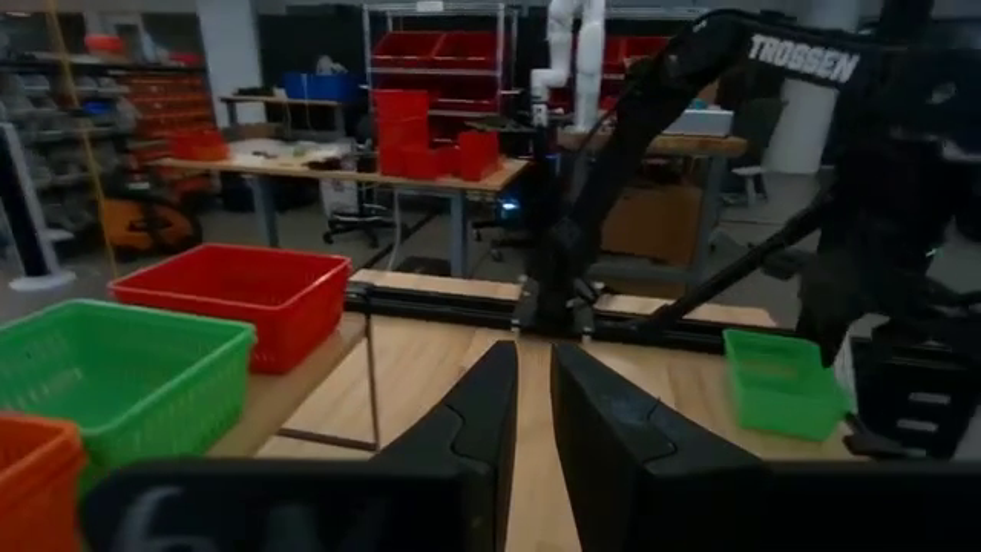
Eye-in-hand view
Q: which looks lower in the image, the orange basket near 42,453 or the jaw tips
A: the orange basket near 42,453
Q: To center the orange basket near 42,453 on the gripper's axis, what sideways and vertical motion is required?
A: 19.5 cm to the left; 7.9 cm down
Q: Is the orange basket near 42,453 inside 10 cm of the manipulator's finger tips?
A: no
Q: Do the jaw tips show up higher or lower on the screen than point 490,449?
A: higher
